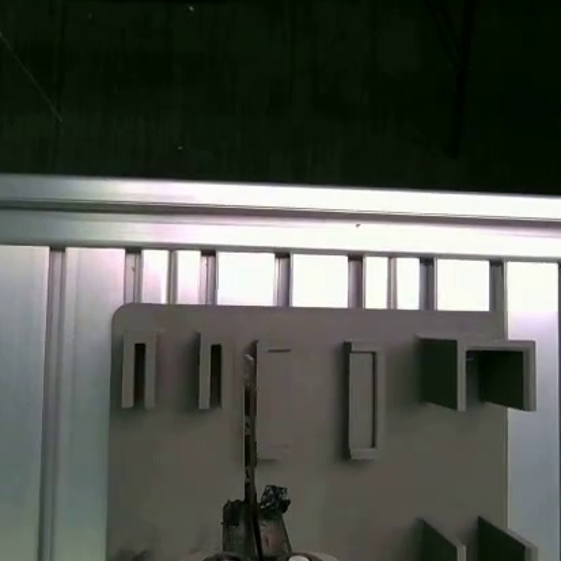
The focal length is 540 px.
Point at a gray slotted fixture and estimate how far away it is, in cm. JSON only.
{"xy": [394, 476], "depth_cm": 27.7}
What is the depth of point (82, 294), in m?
0.279
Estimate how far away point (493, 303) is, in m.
0.292
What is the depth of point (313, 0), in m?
1.103
